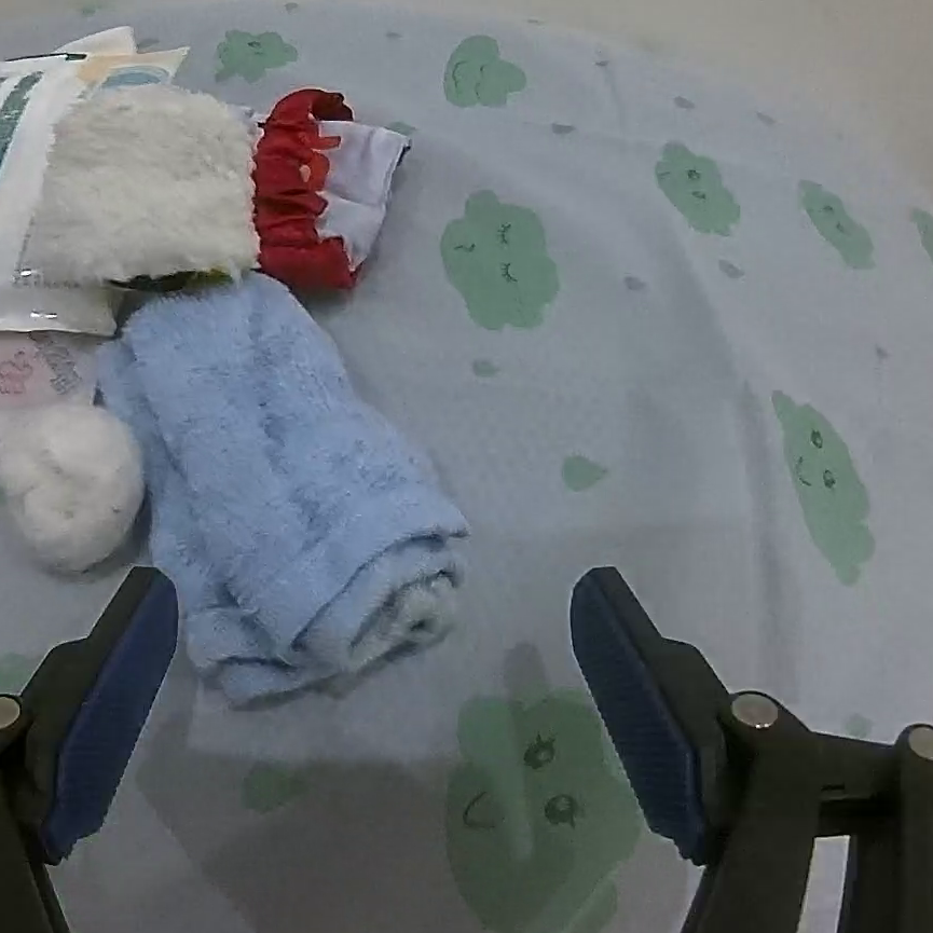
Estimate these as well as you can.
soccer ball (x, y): not in view
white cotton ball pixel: column 70, row 491
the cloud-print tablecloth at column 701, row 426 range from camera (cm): 19.5
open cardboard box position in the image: not in the image
